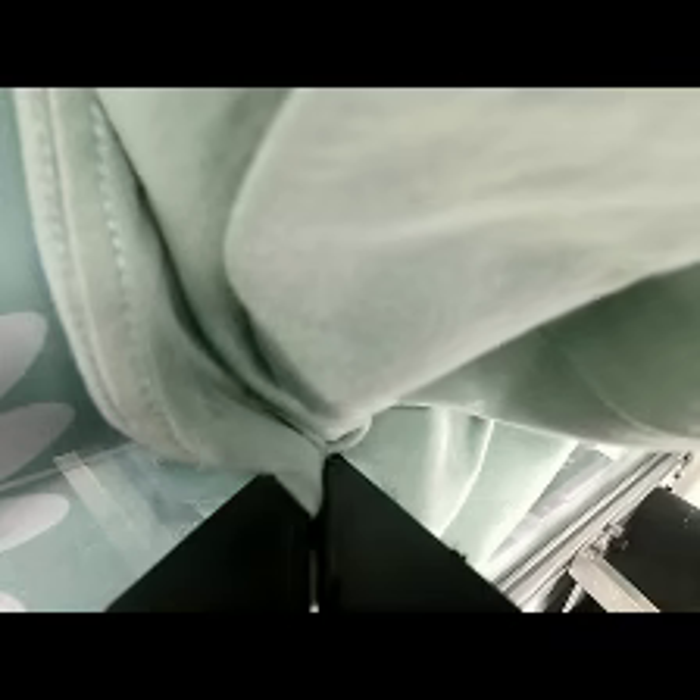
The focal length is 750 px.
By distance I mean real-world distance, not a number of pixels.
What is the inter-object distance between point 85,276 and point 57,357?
0.018 meters

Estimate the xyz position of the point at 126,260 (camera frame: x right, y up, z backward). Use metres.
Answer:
(-0.030, 0.015, -0.114)

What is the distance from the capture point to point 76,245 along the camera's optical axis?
11.0cm

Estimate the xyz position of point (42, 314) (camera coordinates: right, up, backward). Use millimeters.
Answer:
(-44, 7, -117)

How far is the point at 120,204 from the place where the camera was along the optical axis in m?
0.110

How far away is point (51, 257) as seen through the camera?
0.111 m

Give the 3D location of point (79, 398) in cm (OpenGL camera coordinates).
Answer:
(-4.3, -0.6, -13.1)

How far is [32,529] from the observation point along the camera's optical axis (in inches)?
5.54

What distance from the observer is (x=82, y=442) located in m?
0.137

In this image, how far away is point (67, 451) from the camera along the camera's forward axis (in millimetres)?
136

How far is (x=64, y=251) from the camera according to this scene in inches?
4.36

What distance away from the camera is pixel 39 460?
0.133m

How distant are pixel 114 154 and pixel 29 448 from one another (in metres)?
0.055

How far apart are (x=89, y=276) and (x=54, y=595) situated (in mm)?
76

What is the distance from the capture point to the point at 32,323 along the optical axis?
11.7cm

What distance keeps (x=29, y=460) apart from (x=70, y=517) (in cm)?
1.9

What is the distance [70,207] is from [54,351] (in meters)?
0.027
